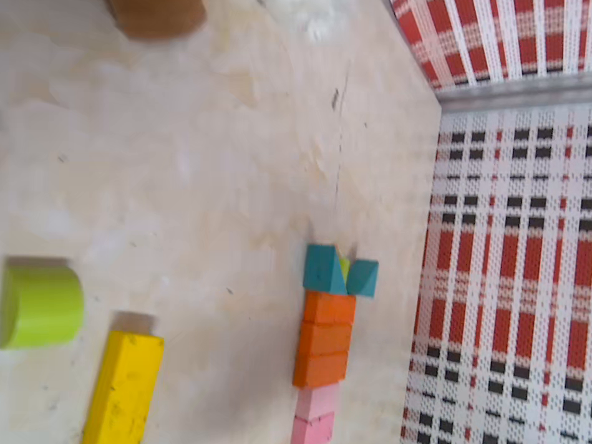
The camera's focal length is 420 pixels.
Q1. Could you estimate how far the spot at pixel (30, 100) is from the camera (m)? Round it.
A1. 0.18 m

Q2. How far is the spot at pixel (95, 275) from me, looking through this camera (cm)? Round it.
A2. 22 cm

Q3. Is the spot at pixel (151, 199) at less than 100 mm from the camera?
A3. nope

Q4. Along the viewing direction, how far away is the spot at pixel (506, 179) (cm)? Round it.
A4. 73 cm

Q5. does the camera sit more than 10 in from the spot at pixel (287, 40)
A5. yep

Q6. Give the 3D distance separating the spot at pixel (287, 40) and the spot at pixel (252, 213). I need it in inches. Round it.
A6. 5 in

